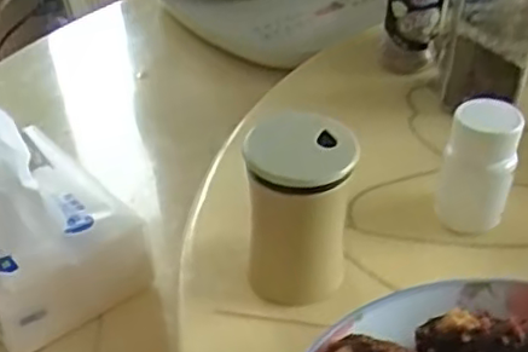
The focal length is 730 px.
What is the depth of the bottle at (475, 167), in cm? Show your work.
Edges: (498, 99), (462, 235)
Real span ≈ 7.3 cm
Span in the image = sqrt((498 - 462)^2 + (235 - 99)^2) = 141 px
Distance from the camera = focal length * real span / span in the image = 730 * 7.3 / 141 = 37.8 cm
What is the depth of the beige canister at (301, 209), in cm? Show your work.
Edges: (300, 112), (300, 306)
Real span ≈ 9.2 cm
Span in the image = 306 - 112 = 194 px
Distance from the camera = focal length * real span / span in the image = 730 * 9.2 / 194 = 34.6 cm
